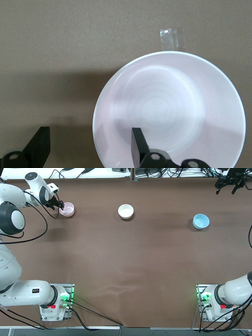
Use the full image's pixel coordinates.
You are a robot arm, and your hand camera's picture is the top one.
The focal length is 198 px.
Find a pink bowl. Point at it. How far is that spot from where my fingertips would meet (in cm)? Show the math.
Where the fingertips would meet: pixel (90, 135), depth ≈ 16.4 cm
Pink bowl: pixel (170, 112), depth ≈ 19.5 cm
Ahead = object depth − fingertip depth = 19.5 − 16.4 = 3.1 cm
Right of the fingertips ≈ 7.8 cm
Down from the fingertips ≈ -1.1 cm
Distance = √(ahead² + right² + down²) = √(3.1² + 7.8² + (-1.1)²) = 8.5 cm
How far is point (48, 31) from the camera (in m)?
0.20
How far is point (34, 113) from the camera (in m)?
0.20
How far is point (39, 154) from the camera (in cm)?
13.2
